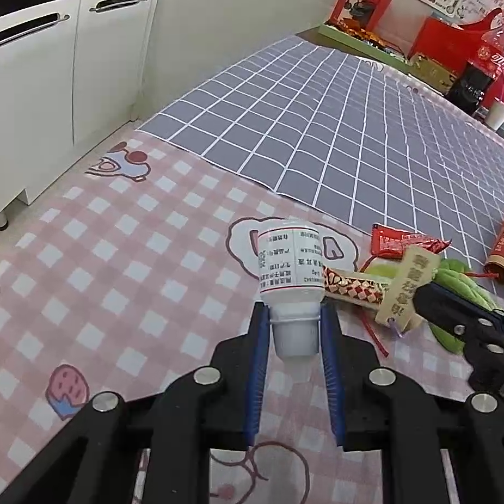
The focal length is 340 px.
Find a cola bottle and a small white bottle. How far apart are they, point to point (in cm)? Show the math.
Cola bottle: at (484, 67), depth ~ 76.2 cm
Small white bottle: at (288, 246), depth ~ 12.0 cm
Difference in the image plane ~ 71.1 cm
Depth difference = 76.2 - 12.0 = 64.2 cm
Total distance = sqrt(difference in the image plane**2 + depth difference**2) = sqrt(71.1**2 + 64.2**2) = 95.8 cm
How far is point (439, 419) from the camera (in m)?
0.07
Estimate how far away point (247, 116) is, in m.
0.34
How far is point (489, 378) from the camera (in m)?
0.09
